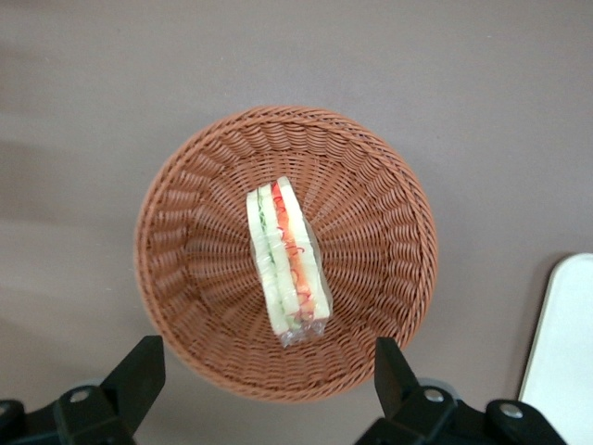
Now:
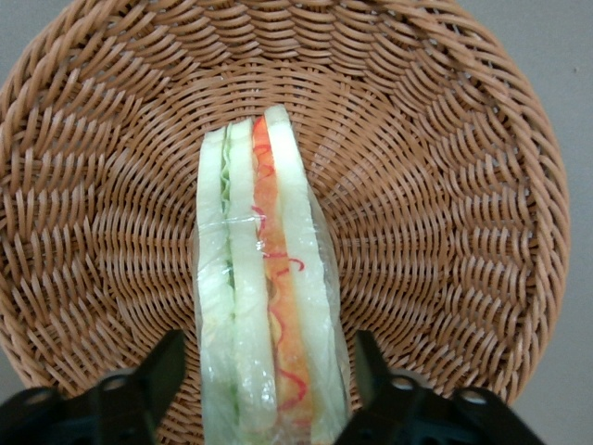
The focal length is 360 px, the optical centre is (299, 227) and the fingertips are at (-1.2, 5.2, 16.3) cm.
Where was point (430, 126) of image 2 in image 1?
[363, 176]
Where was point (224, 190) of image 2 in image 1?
[262, 221]
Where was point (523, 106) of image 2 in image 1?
[399, 167]
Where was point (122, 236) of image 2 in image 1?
[203, 254]
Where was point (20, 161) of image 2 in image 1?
[157, 218]
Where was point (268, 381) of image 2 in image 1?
[294, 296]
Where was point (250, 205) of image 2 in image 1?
[276, 226]
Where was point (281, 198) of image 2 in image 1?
[290, 222]
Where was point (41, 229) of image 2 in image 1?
[163, 253]
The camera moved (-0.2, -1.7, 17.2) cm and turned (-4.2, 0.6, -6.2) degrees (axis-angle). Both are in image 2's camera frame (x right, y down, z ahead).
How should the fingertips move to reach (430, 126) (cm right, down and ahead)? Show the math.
In image 1: (363, 176)
Lens distortion: small
With the camera's turn undone = (363, 176) rotated by (4.2, -0.6, 6.2) degrees = (367, 156)
Parallax in x = 367 - 430 = -63 px
Pixels from centre = 367 - 299 = 68 px
Depth = (focal length * move right - pixels from centre * move ahead) / parallax = (360 * (-0.2) - 68 * 17.2) / (-63) = (-72 - 1169.6) / (-63) = -1241.6 / (-63) = 19.7 cm
Right of the camera = (x - centre x) * depth / focal length = (430 - 299) * 19.7 / 360 = 7.2 cm
Down from the camera = (y - centre y) * depth / focal length = (126 - 227) * 19.7 / 360 = -5.5 cm
From the fingertips = (right, down, depth) - fingertips = (7.2, -5.5, 19.7) - (-1.2, 5.2, 16.3) = (8.4, -10.7, 3.4) cm
Would the fingertips close on that exact spot? no
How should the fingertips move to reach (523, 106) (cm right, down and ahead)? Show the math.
In image 1: (399, 167)
Lens distortion: small
With the camera's turn undone = (399, 167) rotated by (4.2, -0.6, 6.2) degrees = (404, 151)
Parallax in x = 404 - 523 = -119 px
Pixels from centre = 404 - 299 = 105 px
Depth = (focal length * move right - pixels from centre * move ahead) / parallax = (360 * (-0.2) - 105 * 17.2) / (-119) = (-72 - 1806) / (-119) = -1878 / (-119) = 15.8 cm
Right of the camera = (x - centre x) * depth / focal length = (523 - 299) * 15.8 / 360 = 9.8 cm
Down from the camera = (y - centre y) * depth / focal length = (106 - 227) * 15.8 / 360 = -5.3 cm
From the fingertips = (right, down, depth) - fingertips = (9.8, -5.3, 15.8) - (-1.2, 5.2, 16.3) = (11.0, -10.5, -0.5) cm
Would the fingertips close on that exact spot? no
